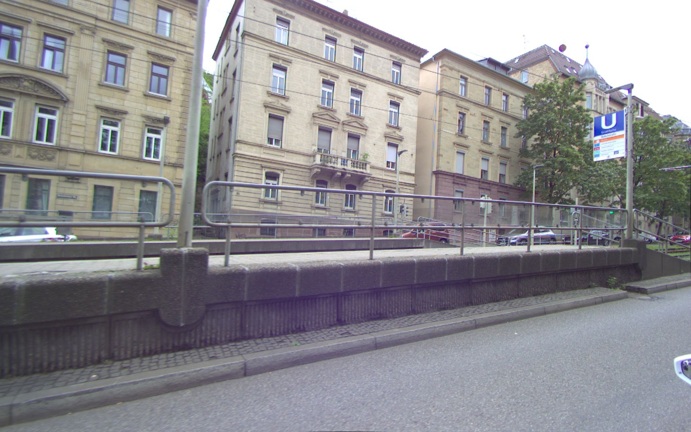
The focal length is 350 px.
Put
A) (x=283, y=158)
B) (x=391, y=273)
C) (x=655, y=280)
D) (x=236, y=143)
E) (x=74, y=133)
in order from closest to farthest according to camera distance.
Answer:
1. (x=391, y=273)
2. (x=655, y=280)
3. (x=74, y=133)
4. (x=236, y=143)
5. (x=283, y=158)

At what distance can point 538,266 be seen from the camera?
6500 millimetres

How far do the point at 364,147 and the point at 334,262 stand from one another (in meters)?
23.4

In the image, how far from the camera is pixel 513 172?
36333 millimetres

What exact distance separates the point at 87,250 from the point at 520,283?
10602mm

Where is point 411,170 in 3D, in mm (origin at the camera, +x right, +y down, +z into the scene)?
(5245, -3810, 29409)

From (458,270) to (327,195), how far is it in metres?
20.3

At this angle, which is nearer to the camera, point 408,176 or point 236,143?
point 236,143

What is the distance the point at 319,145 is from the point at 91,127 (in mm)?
13313

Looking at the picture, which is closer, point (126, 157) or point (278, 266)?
point (278, 266)

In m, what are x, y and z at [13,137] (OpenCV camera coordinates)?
(-15.93, -3.70, 16.84)

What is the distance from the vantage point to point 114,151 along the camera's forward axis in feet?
62.7

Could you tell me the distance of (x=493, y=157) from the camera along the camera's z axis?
34.7 m

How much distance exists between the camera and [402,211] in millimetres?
26454

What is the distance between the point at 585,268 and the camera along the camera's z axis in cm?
751

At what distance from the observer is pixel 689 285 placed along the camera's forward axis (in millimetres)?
8570

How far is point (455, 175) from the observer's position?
31955mm

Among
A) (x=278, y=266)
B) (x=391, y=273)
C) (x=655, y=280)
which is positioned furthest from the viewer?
(x=655, y=280)

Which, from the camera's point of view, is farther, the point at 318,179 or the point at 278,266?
the point at 318,179

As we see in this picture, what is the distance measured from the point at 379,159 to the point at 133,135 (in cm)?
1655

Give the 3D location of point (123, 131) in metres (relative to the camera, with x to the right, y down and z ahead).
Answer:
(-12.15, -4.51, 19.18)

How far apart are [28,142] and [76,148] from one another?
1.88 metres

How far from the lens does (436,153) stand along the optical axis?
102 feet
